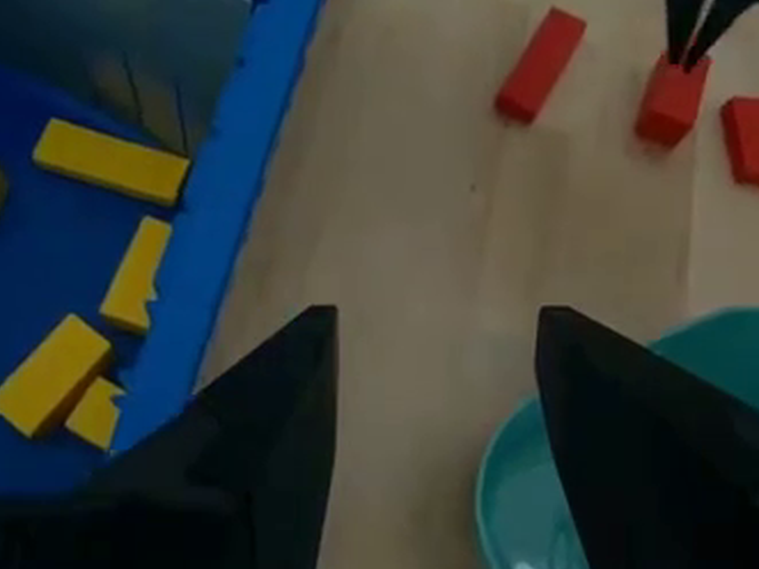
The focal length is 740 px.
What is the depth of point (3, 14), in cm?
41.1
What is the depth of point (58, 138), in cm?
45.3
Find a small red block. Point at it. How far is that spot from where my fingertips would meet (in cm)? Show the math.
Where the fingertips would meet: at (440, 339), depth ~ 11.0 cm
Small red block: at (670, 99), depth ~ 49.2 cm
Ahead = object depth - fingertip depth = 49.2 - 11.0 = 38.2 cm
Right of the fingertips ~ 18.8 cm
Down from the fingertips ~ -9.2 cm
Total distance = sqrt(ahead**2 + right**2 + down**2) = sqrt(38.2**2 + 18.8**2 + (-9.2)**2) = 43.6 cm
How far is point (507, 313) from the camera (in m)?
0.454
